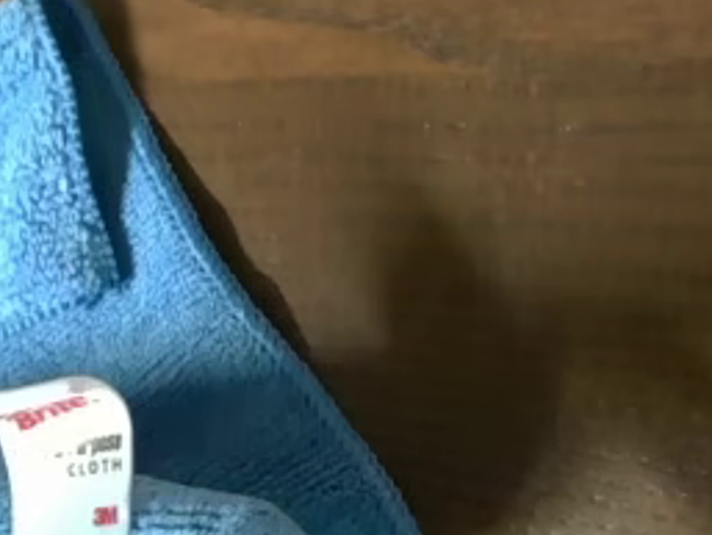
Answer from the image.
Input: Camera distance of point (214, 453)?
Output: Point (214, 453) sits about 17.1 centimeters away.
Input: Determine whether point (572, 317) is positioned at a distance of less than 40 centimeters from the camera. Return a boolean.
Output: True
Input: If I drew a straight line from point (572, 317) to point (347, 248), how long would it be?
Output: 4.1 centimeters or so.
